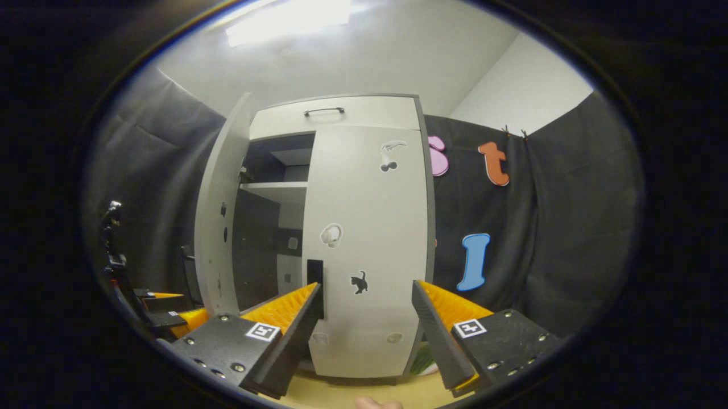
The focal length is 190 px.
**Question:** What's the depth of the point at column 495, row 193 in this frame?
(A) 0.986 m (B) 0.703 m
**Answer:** B

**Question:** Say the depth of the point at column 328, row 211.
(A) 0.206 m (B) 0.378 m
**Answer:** B

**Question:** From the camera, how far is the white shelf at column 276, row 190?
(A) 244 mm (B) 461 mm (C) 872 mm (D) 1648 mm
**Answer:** B

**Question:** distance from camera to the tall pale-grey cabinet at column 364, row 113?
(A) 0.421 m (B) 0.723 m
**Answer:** A

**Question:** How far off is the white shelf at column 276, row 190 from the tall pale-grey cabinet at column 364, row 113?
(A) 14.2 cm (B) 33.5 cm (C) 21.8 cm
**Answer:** B

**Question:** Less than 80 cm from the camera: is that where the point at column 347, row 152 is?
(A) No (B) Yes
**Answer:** B

